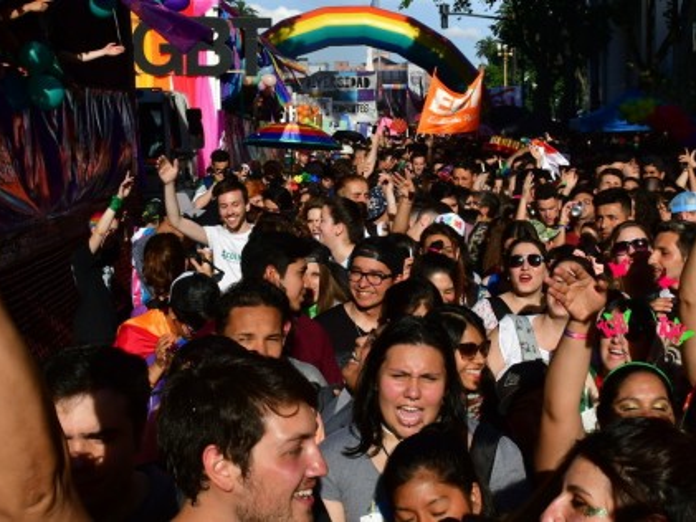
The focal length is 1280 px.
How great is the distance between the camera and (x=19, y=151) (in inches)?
328

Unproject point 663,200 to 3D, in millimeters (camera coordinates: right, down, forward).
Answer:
(2991, -572, 11981)

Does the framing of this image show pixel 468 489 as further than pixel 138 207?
No

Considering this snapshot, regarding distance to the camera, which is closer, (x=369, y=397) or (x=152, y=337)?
(x=369, y=397)

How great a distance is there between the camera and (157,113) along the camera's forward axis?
17.0 meters

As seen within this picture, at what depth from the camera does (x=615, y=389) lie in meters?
4.28

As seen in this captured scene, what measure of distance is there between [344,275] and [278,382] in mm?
4886

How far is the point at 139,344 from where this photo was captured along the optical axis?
611 centimetres

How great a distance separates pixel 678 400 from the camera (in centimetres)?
493

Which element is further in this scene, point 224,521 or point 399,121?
point 399,121

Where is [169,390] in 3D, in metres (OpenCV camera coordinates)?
(-0.43, 0.31, 3.10)

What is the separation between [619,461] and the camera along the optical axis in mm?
2869

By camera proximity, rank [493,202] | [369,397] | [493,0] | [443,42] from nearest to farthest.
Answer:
[369,397], [493,202], [443,42], [493,0]

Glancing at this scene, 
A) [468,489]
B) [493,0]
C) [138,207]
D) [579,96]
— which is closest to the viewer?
[468,489]

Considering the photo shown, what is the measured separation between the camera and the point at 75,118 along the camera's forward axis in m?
11.0

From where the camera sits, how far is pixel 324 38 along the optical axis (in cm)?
3892

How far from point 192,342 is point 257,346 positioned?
679 millimetres

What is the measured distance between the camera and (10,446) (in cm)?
217

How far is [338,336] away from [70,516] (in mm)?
4285

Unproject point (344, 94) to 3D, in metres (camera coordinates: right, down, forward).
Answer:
(-0.18, -9.02, 69.40)

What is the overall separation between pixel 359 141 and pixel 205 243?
27.6 m

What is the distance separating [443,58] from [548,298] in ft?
102

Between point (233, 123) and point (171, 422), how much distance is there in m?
27.8
